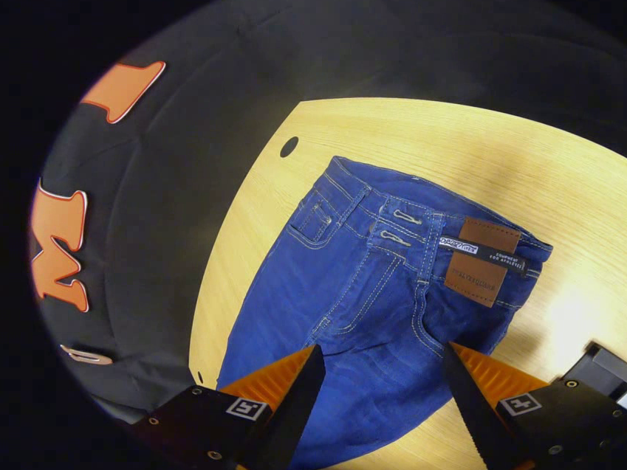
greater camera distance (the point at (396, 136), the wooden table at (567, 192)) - the point at (396, 136)
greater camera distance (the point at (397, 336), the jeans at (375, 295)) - the jeans at (375, 295)
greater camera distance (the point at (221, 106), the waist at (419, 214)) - the point at (221, 106)
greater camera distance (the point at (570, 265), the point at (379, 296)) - the point at (379, 296)
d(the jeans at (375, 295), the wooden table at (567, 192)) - 203 millimeters
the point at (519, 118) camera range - 144 millimeters
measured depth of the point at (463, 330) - 135 millimeters
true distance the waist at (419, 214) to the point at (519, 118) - 169 millimeters
